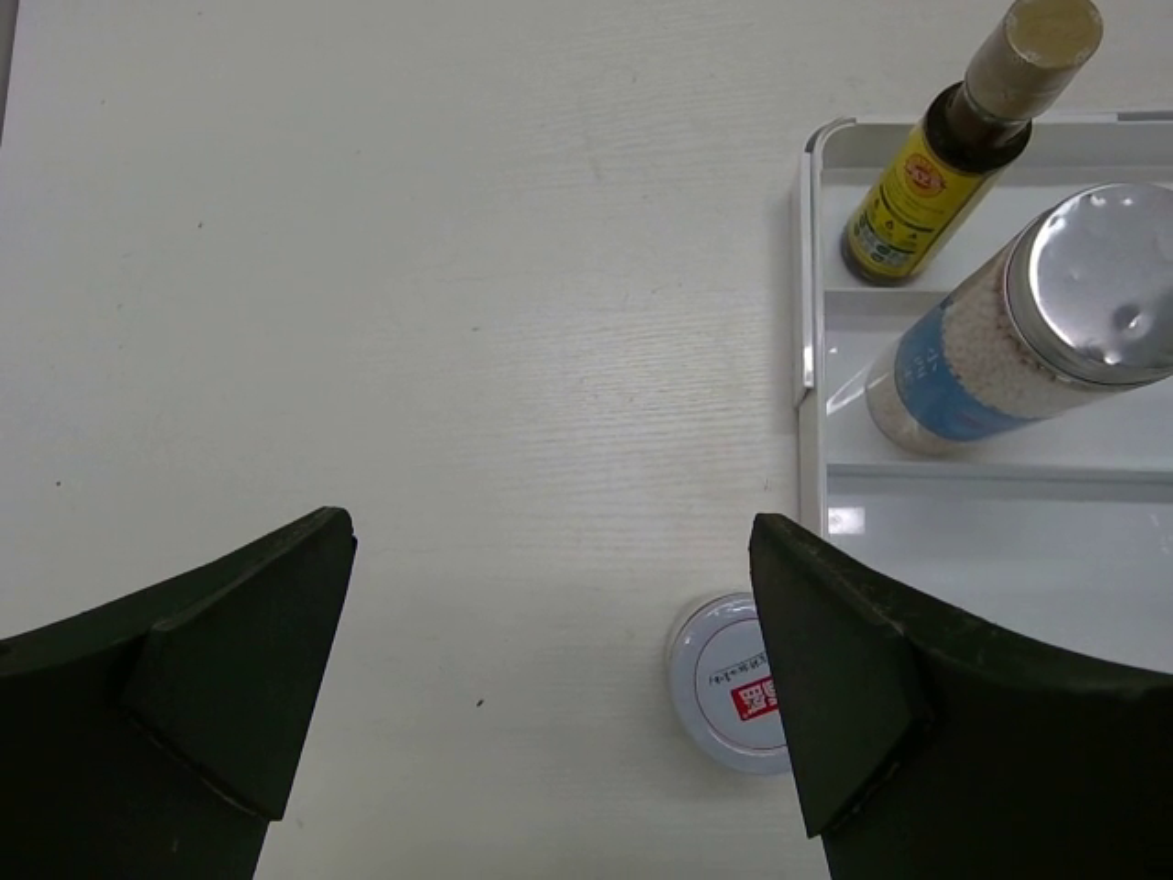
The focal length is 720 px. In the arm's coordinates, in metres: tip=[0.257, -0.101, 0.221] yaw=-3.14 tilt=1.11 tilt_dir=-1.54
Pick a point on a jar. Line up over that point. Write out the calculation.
Jar: at (1060, 325)
Spot straight below the gripper: (593, 575)
Offset right in the image: about 0.138 m
Offset up in the image: about 0.061 m
Image right, in the arm's axes = (cos(yaw), sin(yaw)) = (cos(-3.14), sin(-3.14)) = (-1.000, -0.002)
Image up, in the arm's axes = (-sin(yaw), cos(yaw)) = (0.002, -1.000)
Move = offset right * image right + offset up * image up = 0.138 * (-1.000, -0.002) + 0.061 * (0.002, -1.000) = (-0.138, -0.061) m
Goal = tip + move = (0.257, -0.101) + (-0.138, -0.061) = (0.119, -0.162) m
Distance to move = sqrt((-0.138)^2 + (-0.061)^2) = 0.151 m
Lined up before moving (within 0.02 m)? 0.151 >= 0.02, so no
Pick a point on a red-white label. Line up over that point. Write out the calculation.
Red-white label: at (756, 697)
Spot straight below the gripper: (593, 575)
Offset right in the image: about 0.061 m
Offset up in the image: about -0.046 m
Image right, in the arm's axes = (cos(yaw), sin(yaw)) = (cos(-3.14), sin(-3.14)) = (-1.000, -0.002)
Image up, in the arm's axes = (-sin(yaw), cos(yaw)) = (0.002, -1.000)
Move = offset right * image right + offset up * image up = 0.061 * (-1.000, -0.002) + (-0.046) * (0.002, -1.000) = (-0.061, 0.046) m
Goal = tip + move = (0.257, -0.101) + (-0.061, 0.046) = (0.196, -0.055) m
Distance to move = sqrt((-0.061)^2 + 0.046^2) = 0.076 m
Lined up before moving (within 0.02 m)? 0.076 >= 0.02, so no
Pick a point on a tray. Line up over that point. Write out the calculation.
Tray: at (1040, 532)
Spot straight below the gripper: (593, 575)
Offset right in the image: about 0.210 m
Offset up in the image: about 0.018 m
Image right, in the arm's axes = (cos(yaw), sin(yaw)) = (cos(-3.14), sin(-3.14)) = (-1.000, -0.002)
Image up, in the arm's axes = (-sin(yaw), cos(yaw)) = (0.002, -1.000)
Move = offset right * image right + offset up * image up = 0.210 * (-1.000, -0.002) + 0.018 * (0.002, -1.000) = (-0.210, -0.018) m
Goal = tip + move = (0.257, -0.101) + (-0.210, -0.018) = (0.047, -0.119) m
Distance to move = sqrt((-0.210)^2 + (-0.018)^2) = 0.211 m
Lined up before moving (within 0.02 m)? 0.211 >= 0.02, so no
